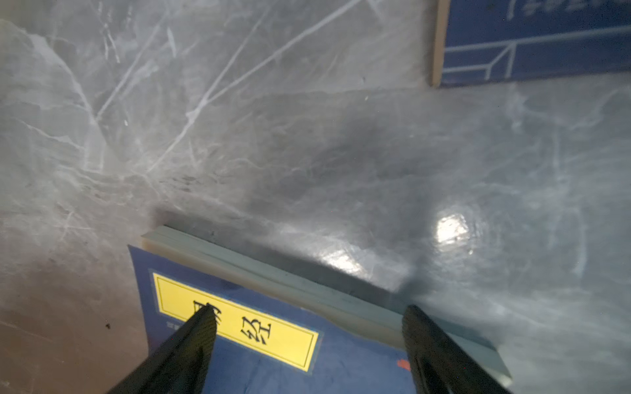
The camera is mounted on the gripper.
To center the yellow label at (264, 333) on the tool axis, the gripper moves 0.021 m left and 0.025 m down.
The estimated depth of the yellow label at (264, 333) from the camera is 0.114 m.
